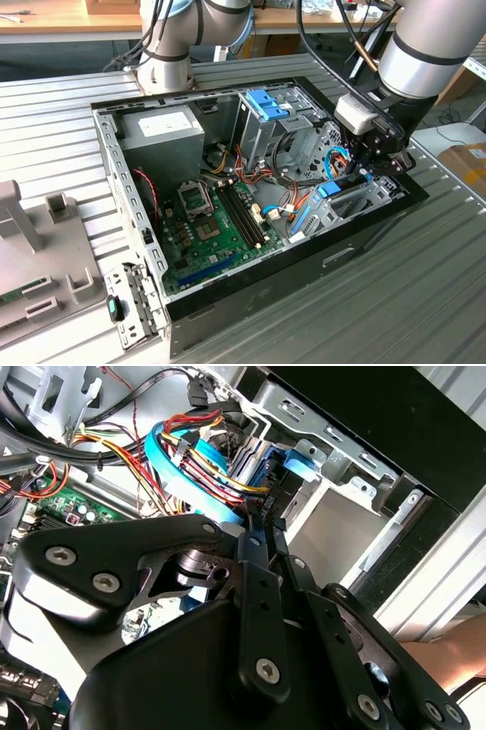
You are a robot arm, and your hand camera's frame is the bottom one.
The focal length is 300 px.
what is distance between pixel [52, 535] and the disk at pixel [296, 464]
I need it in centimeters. approx. 11.4 centimeters
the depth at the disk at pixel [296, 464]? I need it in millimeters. approx. 151 millimeters
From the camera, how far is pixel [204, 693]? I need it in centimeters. approx. 6.1 centimeters
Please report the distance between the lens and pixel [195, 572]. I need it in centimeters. approx. 10.9 centimeters
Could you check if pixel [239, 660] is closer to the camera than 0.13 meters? yes
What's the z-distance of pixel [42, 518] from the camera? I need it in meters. approx. 0.288 meters
